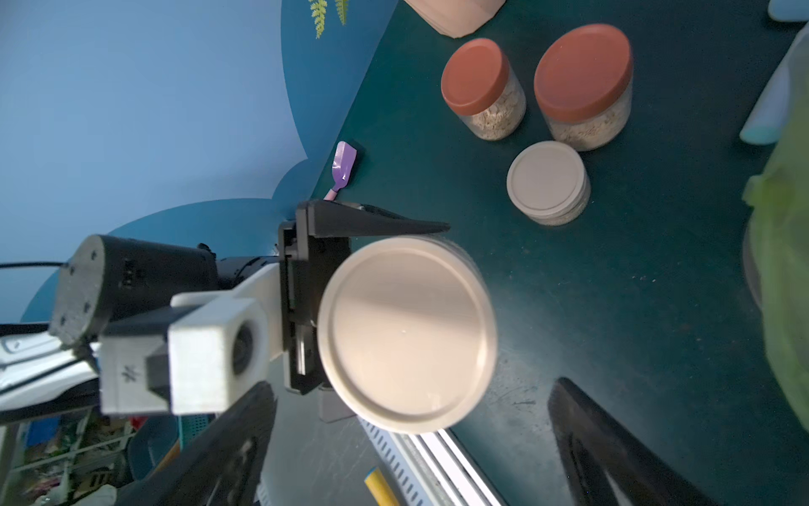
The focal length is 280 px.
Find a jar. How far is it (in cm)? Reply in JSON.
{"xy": [481, 90], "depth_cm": 33.0}
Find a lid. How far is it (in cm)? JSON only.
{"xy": [582, 76], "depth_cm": 26.6}
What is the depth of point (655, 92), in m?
0.32
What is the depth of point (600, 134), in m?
0.31
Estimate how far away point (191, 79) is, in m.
0.50
